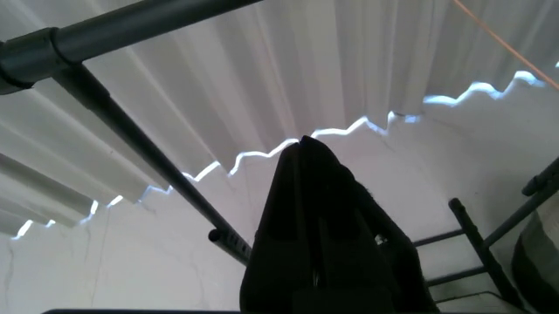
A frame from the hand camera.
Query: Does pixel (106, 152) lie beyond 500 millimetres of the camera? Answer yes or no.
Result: Yes
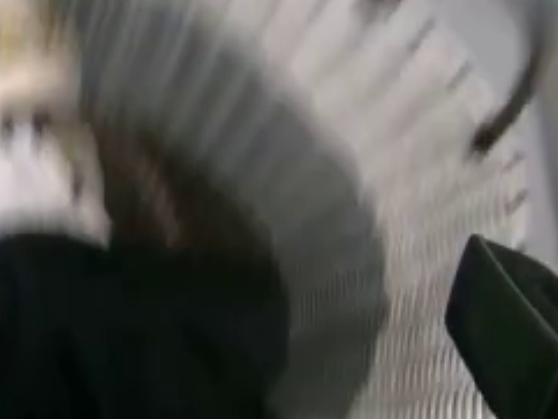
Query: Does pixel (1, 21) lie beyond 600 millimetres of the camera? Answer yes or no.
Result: No
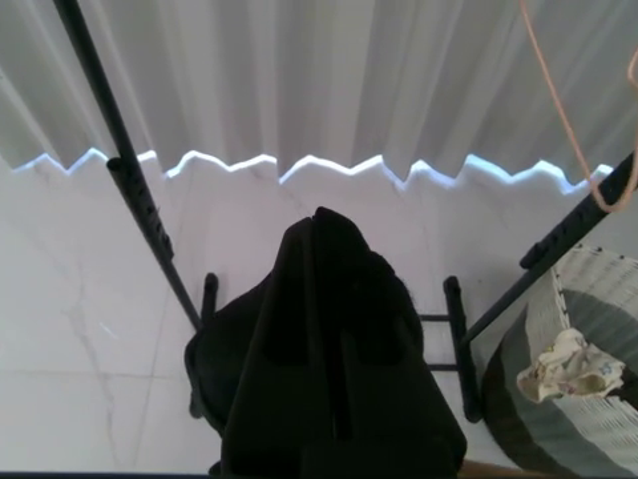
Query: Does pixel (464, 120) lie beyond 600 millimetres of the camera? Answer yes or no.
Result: Yes
